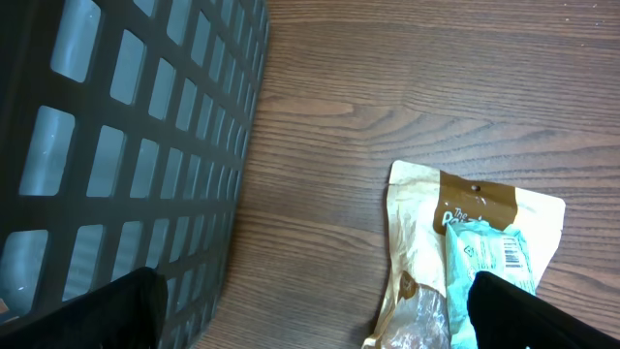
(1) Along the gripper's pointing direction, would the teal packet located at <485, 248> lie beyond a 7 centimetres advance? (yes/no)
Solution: Yes
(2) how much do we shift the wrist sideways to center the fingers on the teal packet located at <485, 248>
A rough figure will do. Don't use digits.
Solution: Fourteen centimetres right
